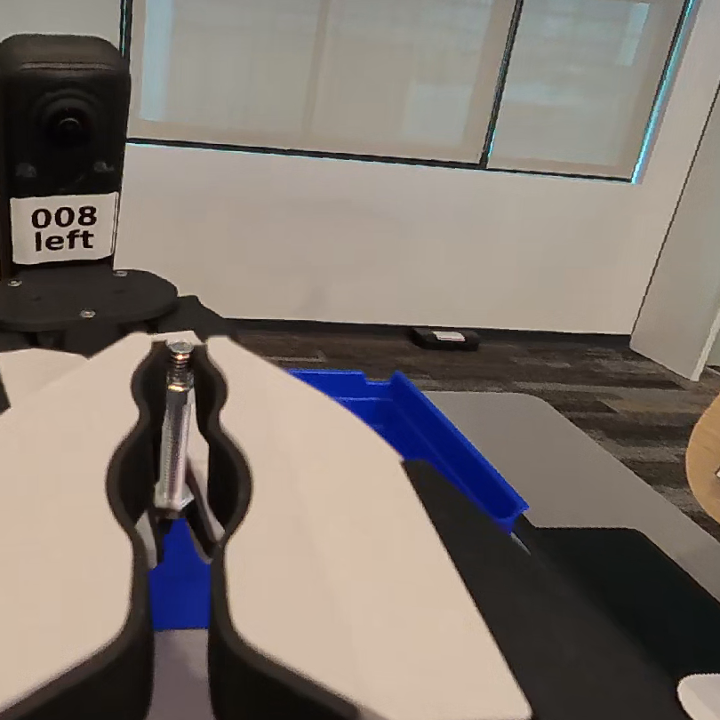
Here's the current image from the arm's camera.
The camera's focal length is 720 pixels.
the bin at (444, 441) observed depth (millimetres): 579
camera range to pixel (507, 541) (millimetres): 90
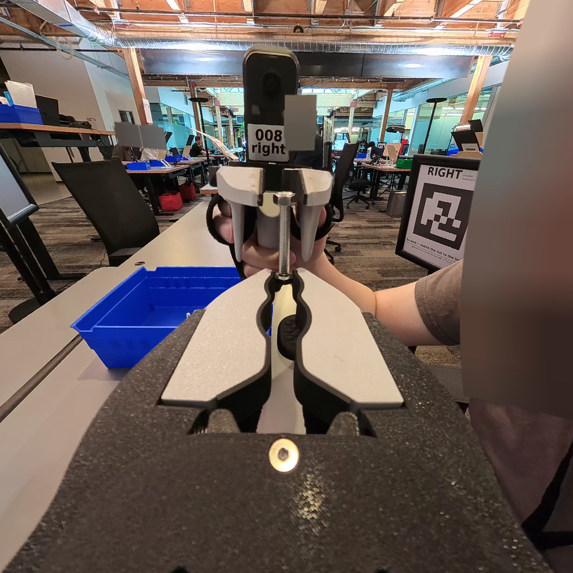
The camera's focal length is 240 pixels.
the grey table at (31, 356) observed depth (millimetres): 441
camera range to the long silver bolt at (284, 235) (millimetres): 117
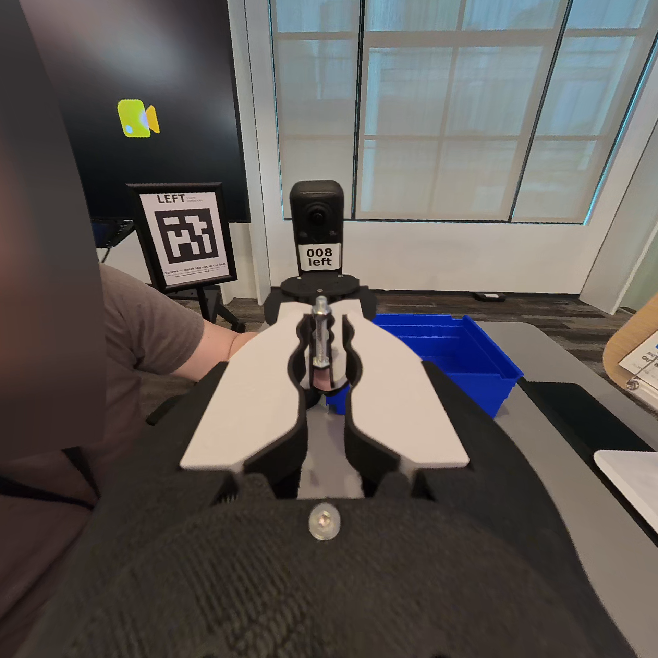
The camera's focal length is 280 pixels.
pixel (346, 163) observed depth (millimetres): 2590
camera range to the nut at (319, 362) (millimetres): 159
